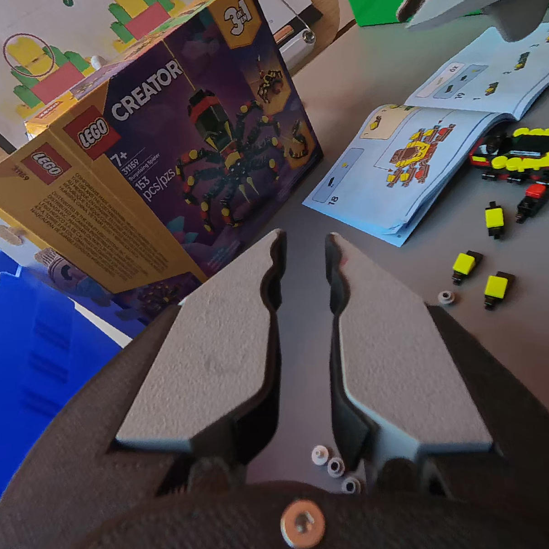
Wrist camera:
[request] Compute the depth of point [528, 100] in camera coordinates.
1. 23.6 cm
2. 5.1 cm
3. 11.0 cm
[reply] 1
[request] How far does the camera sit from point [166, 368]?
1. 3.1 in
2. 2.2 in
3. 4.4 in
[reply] 1
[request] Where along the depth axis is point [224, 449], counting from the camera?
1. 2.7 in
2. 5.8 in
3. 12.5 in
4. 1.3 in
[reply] 1
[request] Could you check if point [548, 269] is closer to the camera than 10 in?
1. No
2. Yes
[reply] 2
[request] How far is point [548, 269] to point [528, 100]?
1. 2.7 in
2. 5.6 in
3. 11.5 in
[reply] 2
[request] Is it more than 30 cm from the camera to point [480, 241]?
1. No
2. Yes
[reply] 1
